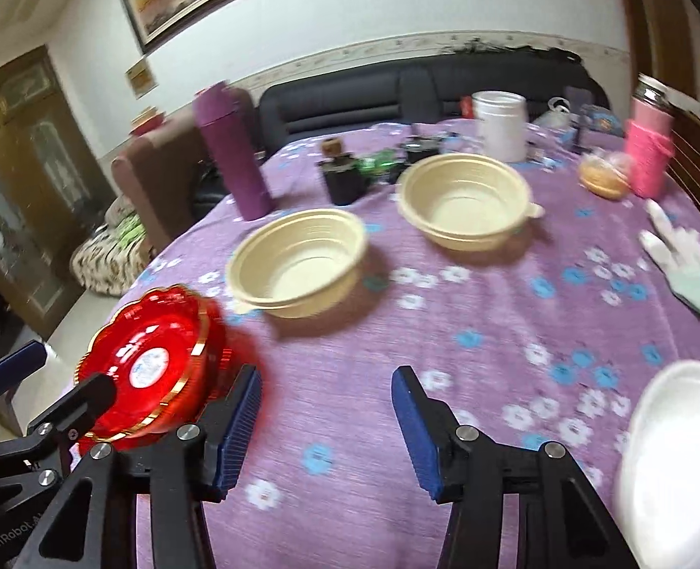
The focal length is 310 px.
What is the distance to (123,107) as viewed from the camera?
1.842m

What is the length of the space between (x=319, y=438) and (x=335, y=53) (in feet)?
5.952

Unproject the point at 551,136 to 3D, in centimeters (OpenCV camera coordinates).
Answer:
(40.3, -29.0, 46.9)

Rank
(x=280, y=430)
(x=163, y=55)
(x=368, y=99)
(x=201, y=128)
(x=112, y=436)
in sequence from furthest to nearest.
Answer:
(x=163, y=55) > (x=368, y=99) > (x=201, y=128) > (x=280, y=430) > (x=112, y=436)

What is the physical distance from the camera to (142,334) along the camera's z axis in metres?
0.253

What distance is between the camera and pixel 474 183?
1.149 ft

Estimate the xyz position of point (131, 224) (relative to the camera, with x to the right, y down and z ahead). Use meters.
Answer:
(-1.403, -0.400, 1.623)

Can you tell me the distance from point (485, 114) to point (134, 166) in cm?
129.5

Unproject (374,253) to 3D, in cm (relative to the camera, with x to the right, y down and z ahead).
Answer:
(2.7, -3.4, 34.0)

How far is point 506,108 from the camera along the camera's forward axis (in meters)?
0.369

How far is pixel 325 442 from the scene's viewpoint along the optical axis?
201 millimetres

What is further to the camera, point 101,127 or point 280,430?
point 101,127

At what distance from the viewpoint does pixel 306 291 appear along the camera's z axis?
0.247 meters

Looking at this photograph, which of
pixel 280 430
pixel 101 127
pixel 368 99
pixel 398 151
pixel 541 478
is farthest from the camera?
pixel 101 127

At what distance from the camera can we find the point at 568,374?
189 millimetres

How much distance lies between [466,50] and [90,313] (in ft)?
10.174

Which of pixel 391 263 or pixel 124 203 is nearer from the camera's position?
pixel 391 263

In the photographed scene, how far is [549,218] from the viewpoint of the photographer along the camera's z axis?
0.316m

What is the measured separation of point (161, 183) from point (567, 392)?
1507 mm

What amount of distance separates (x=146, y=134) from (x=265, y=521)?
151.7 centimetres

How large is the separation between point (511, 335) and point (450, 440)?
0.614 ft

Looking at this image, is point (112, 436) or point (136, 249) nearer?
point (112, 436)

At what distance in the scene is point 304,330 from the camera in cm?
28.4
